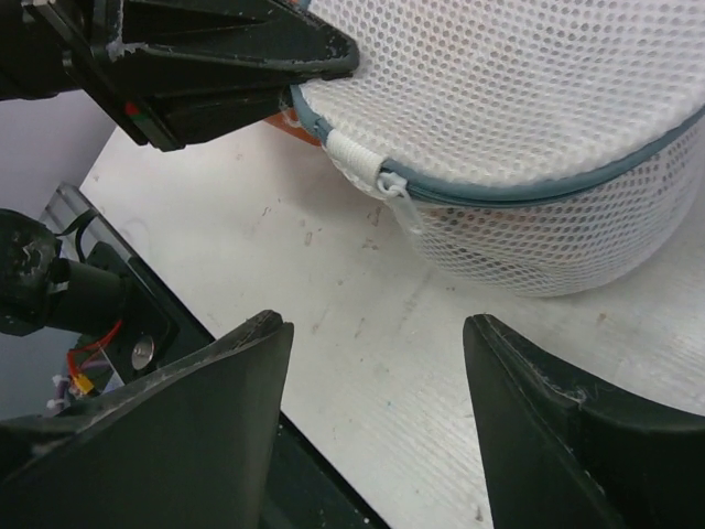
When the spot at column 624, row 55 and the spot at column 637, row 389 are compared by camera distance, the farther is the spot at column 637, row 389.
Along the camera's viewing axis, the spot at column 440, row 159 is 6 in out.
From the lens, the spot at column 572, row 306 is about 9 in away.
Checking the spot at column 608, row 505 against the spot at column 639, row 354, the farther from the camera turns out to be the spot at column 639, row 354.
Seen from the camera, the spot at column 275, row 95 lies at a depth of 7 in.
